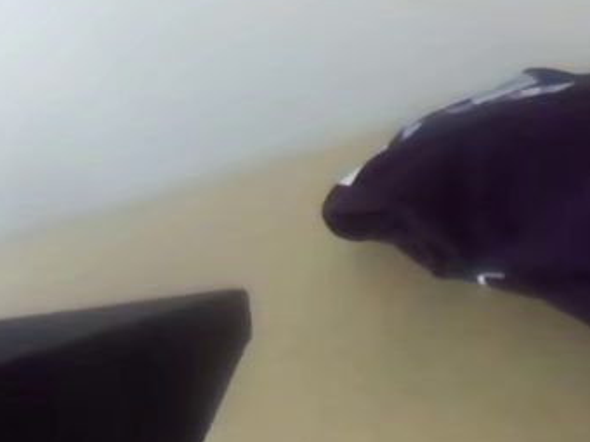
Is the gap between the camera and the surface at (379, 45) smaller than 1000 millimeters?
Yes.

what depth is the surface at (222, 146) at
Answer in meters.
0.787 meters.

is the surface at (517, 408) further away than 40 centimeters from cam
No.

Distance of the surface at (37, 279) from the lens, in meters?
0.570 meters.

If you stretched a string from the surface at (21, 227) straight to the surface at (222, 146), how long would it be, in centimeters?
41.2 centimeters.

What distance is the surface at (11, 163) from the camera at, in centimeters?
86.9 centimeters.

